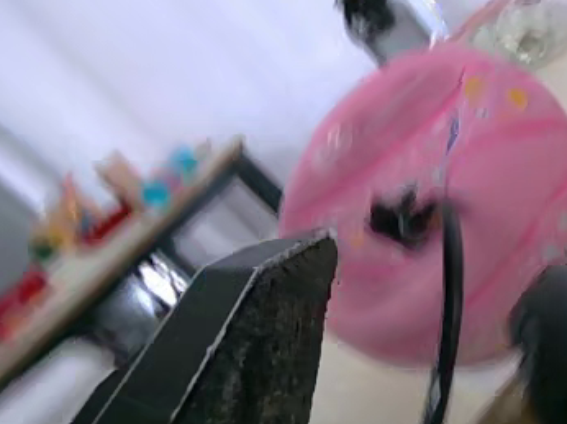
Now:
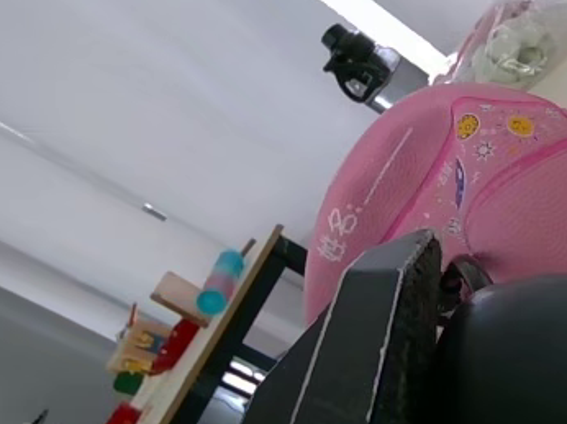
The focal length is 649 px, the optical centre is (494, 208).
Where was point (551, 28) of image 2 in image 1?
[556, 25]
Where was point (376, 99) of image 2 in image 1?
[375, 42]
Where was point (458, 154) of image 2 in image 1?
[458, 109]
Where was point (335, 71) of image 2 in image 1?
[345, 4]
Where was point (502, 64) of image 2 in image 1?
[503, 44]
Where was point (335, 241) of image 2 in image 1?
[329, 151]
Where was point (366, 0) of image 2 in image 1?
out of view
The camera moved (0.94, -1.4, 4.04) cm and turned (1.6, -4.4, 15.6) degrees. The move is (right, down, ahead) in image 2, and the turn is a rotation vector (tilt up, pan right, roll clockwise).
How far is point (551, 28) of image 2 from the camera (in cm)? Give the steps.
Same point in image 1: (556, 25)
Lens distortion: small
Corrected for the turn = (556, 25) rotated by (-1.6, 4.4, -15.6) degrees = (556, 26)
Shift in x = 556 − 551 = 5 px, too small to triangulate
Depth ≈ 62.6 cm
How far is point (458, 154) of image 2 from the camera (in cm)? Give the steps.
Same point in image 1: (458, 109)
Lens distortion: small
Corrected for the turn = (458, 109) rotated by (-1.6, 4.4, -15.6) degrees = (485, 134)
Shift in x = 485 − 458 = 27 px
Pixels from centre = 485 − 494 = -9 px
Depth = (focal length × move right − pixels from centre × move ahead) / shift = (649 × 0.94 − (-9) × 4.04) / 27 = (610.06 − (-36.36)) / 27 = 646.42 / 27 = 23.9 cm
